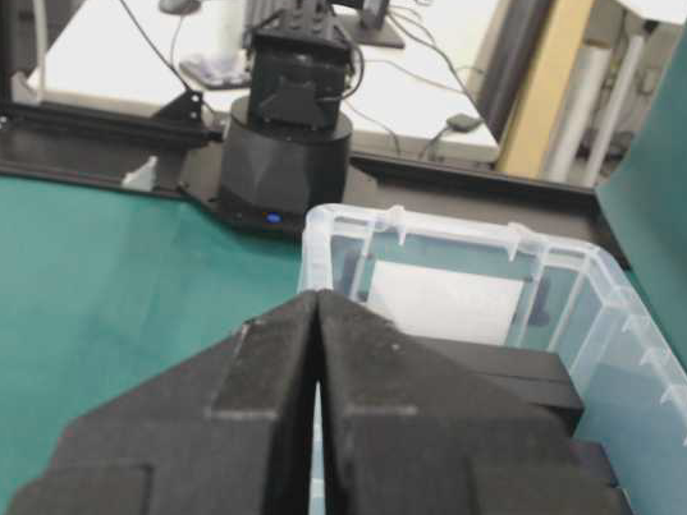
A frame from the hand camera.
the surface at column 595, row 254 distance to camera (centimetres) = 51
Distance (the surface at column 594, row 300, the surface at column 442, row 169) (centimetres) = 46
the surface at column 399, row 458–the surface at column 132, row 385 distance (centimetres) = 50
depth to the surface at column 442, row 169 (centimetres) = 94
distance from camera to the surface at column 132, row 385 (centimetres) = 55
